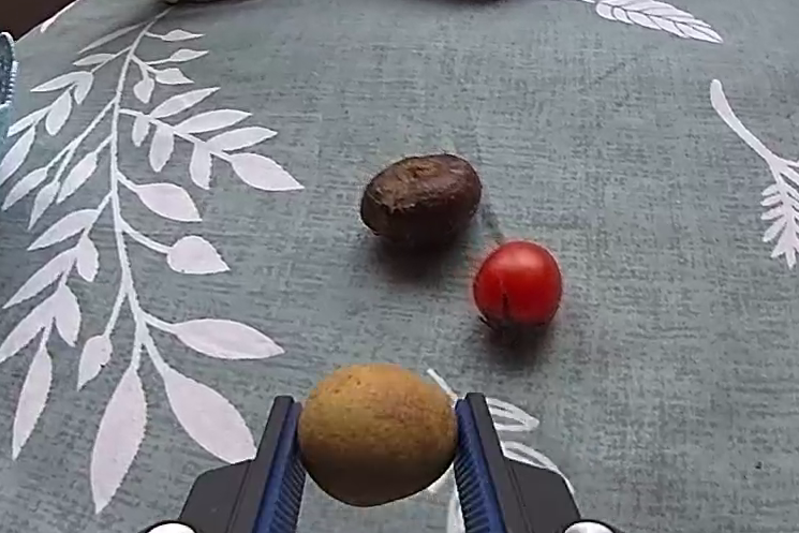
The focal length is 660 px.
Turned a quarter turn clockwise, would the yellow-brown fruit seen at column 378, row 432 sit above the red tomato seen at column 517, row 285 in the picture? yes
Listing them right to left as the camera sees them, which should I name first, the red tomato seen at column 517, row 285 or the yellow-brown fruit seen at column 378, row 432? the red tomato
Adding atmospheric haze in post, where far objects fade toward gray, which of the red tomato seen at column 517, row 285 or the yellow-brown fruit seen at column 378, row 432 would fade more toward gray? the red tomato
